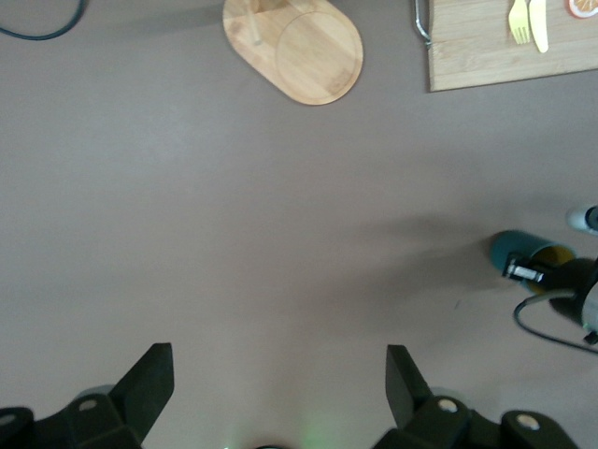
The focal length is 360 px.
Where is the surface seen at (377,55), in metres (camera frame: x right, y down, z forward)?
(0.114, -0.259, 0.540)

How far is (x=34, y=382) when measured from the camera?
2.191 feet

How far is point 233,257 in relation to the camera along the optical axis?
61.3 cm

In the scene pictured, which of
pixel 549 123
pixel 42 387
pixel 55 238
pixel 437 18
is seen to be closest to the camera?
pixel 437 18

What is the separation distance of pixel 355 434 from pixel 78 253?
1.984 feet

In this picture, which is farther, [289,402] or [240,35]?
[289,402]

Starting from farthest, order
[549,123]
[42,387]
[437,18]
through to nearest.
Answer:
[42,387] → [549,123] → [437,18]

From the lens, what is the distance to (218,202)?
1.940ft

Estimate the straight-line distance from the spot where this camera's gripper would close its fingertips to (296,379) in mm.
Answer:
547

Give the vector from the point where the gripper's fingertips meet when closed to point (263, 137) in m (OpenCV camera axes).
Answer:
(-0.049, -0.205, 0.403)

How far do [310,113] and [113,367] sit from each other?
57.2cm

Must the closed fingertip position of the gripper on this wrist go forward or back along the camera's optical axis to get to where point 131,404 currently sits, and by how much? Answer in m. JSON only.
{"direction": "back", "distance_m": 0.048}

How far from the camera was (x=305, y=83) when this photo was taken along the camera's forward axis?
54.0cm

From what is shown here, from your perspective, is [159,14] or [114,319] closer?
[159,14]

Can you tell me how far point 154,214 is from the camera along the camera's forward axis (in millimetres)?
596

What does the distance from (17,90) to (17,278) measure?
0.311 metres

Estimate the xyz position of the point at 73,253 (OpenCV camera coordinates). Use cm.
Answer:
(-38.9, 4.3, 61.1)

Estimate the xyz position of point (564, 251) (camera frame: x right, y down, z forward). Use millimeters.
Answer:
(361, 31, 493)

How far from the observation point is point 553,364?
660mm

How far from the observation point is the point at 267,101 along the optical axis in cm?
55.6

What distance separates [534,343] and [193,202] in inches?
25.67

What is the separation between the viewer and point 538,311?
2.088 feet

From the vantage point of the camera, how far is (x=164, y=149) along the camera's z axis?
0.572 meters

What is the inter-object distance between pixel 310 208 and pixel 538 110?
0.386 metres

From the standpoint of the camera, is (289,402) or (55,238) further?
(289,402)

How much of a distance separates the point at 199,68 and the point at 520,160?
1.718 feet

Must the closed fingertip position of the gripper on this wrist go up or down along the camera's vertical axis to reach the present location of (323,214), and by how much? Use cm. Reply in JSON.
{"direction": "up", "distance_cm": 8.5}
